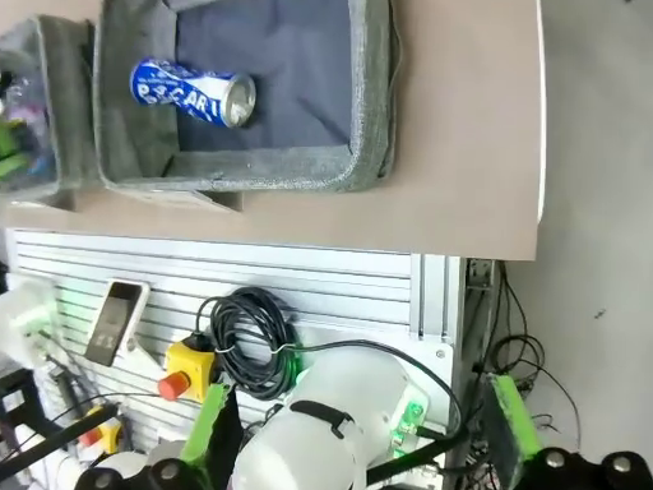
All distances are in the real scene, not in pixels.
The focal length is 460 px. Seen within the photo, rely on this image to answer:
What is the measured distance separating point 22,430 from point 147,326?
1.982 ft

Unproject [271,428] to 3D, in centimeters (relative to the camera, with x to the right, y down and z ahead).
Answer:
(-5.5, 17.5, 41.6)

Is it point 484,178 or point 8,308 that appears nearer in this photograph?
point 484,178

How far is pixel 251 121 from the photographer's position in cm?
43.1

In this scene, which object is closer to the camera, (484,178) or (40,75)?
(484,178)

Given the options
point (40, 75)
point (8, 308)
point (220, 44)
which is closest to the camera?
point (220, 44)

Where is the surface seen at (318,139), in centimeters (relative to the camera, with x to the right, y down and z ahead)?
(-0.8, -9.4, 40.6)

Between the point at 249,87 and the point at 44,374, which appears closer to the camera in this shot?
the point at 249,87

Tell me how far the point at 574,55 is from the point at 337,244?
97.2 centimetres

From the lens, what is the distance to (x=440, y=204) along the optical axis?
0.38 metres

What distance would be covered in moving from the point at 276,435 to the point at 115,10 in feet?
1.48

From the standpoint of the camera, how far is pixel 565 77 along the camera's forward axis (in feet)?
3.33

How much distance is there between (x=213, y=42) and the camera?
43.2 cm

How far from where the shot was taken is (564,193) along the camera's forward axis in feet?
3.51

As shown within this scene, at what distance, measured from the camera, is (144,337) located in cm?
76.7

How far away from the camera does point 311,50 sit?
39.1cm

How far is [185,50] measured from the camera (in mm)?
448

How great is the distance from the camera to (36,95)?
56.2 cm

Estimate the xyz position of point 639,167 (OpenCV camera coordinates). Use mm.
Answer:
(793, -204, 970)

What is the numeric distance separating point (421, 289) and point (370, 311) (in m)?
0.07

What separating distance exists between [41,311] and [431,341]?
0.83 m

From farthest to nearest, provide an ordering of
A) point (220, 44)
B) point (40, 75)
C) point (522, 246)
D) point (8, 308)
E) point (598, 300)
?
point (598, 300) > point (8, 308) > point (40, 75) > point (220, 44) > point (522, 246)

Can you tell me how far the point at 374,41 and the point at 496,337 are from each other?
3.479 feet
